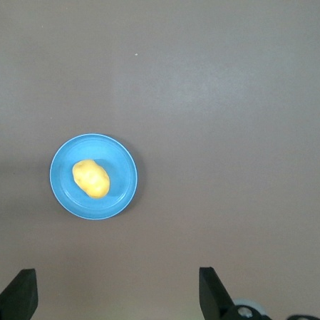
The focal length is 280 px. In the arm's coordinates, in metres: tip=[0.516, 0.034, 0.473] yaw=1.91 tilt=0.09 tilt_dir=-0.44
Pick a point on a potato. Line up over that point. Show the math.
Potato: pixel (92, 178)
Where the gripper would land: (142, 161)
Offset right in the image ~ -0.103 m
Offset up in the image ~ -0.025 m
Image right, in the arm's axes = (cos(yaw), sin(yaw)) = (cos(1.91), sin(1.91)) = (-0.333, 0.943)
Image up, in the arm's axes = (-sin(yaw), cos(yaw)) = (-0.943, -0.333)
Move = offset right * image right + offset up * image up = -0.103 * (-0.333, 0.943) + (-0.025) * (-0.943, -0.333) = (0.058, -0.089) m
Target = tip + move = (0.516, 0.034) + (0.058, -0.089) = (0.574, -0.055) m
Length of the move = sqrt(0.058**2 + (-0.089)**2) = 0.106 m
Lined up before the move (within 0.02 m)? 0.106 >= 0.02, so no
